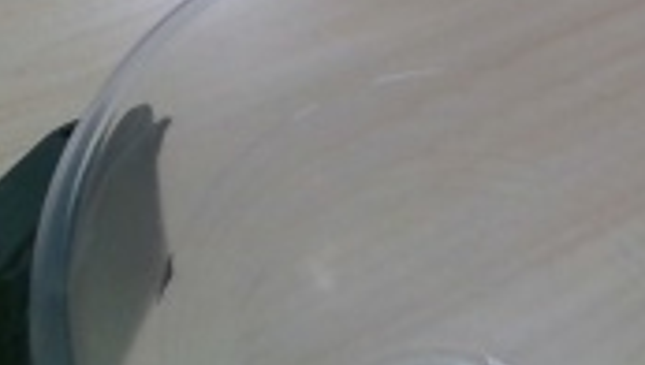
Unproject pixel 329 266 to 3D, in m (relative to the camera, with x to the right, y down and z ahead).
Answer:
(0.002, 0.015, 0.154)

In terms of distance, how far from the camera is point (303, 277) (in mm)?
149

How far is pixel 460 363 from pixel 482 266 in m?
0.020

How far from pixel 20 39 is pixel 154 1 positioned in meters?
0.035

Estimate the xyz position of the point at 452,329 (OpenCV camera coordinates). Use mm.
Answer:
(25, 28, 157)

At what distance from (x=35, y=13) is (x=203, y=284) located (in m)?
0.115

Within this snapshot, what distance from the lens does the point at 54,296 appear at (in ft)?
0.233

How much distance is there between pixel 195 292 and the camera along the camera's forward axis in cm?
12.7

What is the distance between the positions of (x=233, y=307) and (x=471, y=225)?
5.6 centimetres

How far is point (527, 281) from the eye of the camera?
0.540 ft

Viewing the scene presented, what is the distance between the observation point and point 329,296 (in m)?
0.152

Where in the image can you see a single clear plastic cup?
(531, 214)

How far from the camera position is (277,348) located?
0.466ft

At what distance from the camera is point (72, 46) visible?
203 millimetres

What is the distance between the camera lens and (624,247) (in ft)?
0.559
